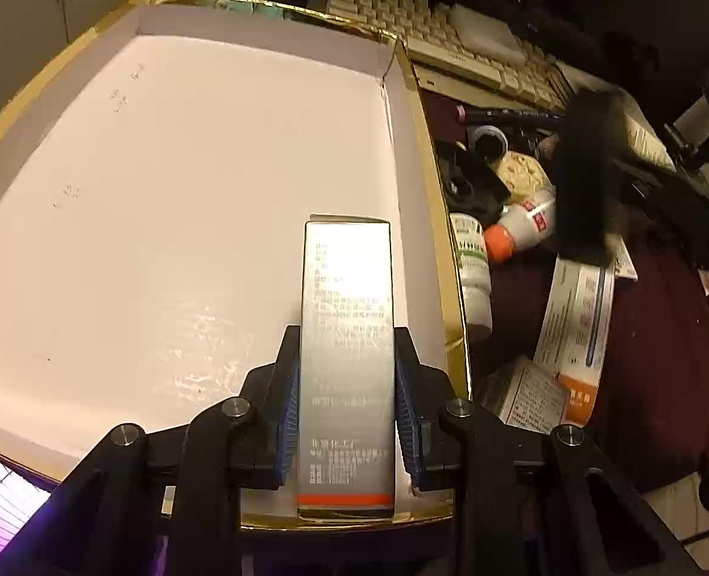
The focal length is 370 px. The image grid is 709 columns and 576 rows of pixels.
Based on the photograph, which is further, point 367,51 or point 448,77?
point 448,77

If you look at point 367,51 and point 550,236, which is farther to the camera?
point 367,51

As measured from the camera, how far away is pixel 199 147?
0.594 ft

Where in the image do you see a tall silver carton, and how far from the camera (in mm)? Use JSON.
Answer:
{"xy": [348, 340], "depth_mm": 105}

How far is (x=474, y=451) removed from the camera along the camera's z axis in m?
0.068

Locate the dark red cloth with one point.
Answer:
(662,340)

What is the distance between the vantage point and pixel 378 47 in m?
0.247

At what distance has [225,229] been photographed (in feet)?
0.537

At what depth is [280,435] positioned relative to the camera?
0.252ft

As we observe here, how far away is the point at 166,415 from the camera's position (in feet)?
0.392

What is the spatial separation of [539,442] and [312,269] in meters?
0.078

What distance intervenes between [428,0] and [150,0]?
296 mm

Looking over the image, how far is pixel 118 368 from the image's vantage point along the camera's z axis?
0.120 metres

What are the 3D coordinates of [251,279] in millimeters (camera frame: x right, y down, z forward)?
(-45, -3, 156)

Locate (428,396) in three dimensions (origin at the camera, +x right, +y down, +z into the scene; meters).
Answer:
(0.018, 0.027, 0.088)

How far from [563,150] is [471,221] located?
0.092 m

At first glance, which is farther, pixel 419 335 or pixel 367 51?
pixel 367 51

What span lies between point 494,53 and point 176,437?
407 millimetres

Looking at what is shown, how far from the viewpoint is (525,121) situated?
0.278 m
